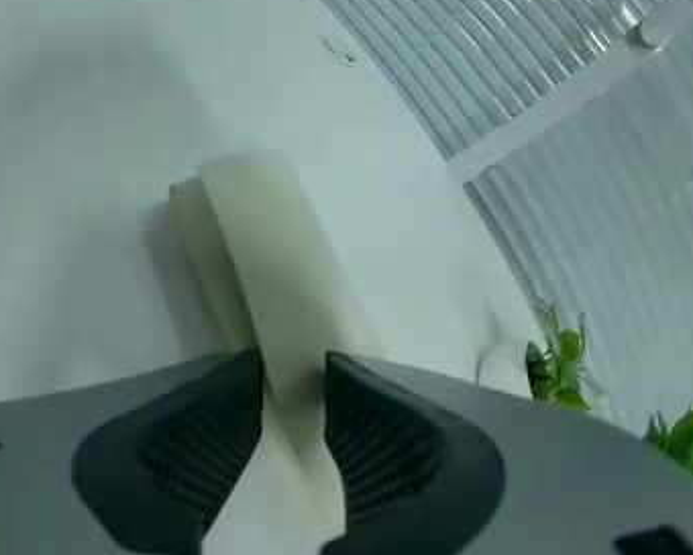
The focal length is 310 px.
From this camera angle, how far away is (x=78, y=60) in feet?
0.336

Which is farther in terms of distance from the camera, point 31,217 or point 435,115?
point 435,115

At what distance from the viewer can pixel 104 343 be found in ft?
0.325

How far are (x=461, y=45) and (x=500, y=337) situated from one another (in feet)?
1.148

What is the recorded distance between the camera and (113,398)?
0.063m

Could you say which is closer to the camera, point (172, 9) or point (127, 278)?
point (127, 278)

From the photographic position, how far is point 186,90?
0.150 m

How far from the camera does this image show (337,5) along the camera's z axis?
364mm

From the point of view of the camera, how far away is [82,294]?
0.315 feet

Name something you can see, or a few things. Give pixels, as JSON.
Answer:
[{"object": "case", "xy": [255, 225]}]

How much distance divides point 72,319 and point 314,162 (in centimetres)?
17.5

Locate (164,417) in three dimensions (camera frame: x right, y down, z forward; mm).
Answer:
(-41, 35, 66)

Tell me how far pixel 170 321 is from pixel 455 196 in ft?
1.118

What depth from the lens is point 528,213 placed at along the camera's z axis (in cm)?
36.9

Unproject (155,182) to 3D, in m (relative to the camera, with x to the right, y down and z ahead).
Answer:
(-0.092, -0.043, 0.126)

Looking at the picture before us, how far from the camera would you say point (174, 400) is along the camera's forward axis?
0.228 ft

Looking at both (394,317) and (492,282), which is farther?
(492,282)

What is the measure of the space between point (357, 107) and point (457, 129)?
170 mm
